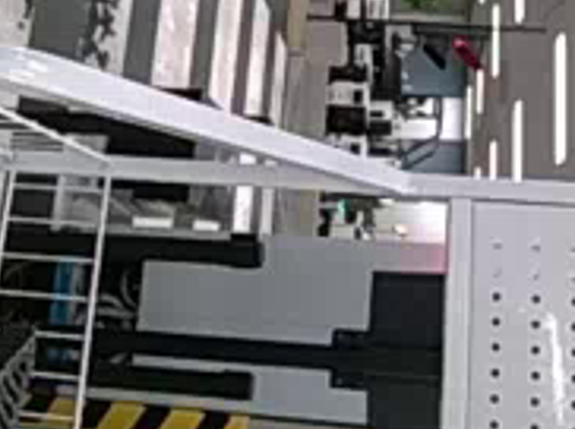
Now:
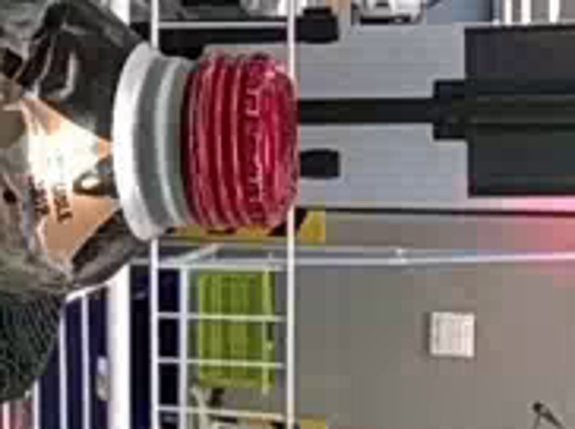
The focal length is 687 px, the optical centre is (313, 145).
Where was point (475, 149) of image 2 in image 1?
[374, 396]
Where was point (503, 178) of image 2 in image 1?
[401, 425]
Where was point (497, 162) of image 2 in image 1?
[393, 409]
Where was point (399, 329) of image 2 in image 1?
out of view
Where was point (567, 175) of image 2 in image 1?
hidden
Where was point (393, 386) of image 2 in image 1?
out of view
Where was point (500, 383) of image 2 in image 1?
out of view
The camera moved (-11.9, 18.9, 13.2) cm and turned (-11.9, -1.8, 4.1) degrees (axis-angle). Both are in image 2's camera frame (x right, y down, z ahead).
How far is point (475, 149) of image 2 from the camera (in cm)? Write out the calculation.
Same point in image 1: (374, 396)
Lens distortion: small
Corrected for the turn = (374, 396) rotated by (11.9, 1.8, -4.1) degrees = (404, 239)
Shift in y = 239 - 149 = 90 px
Pixels from centre = 239 - 145 = 94 px
Depth = (focal length × move down - pixels from centre × move ahead) / shift = (687 × 18.9 - 94 × 13.2) / 90 = (12984.3 - 1240.8) / 90 = 11743.5 / 90 = 130.5 cm
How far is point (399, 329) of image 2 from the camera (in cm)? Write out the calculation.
Same point in image 1: out of view, so can't triangulate
Estimated depth ≈ 195.8 cm
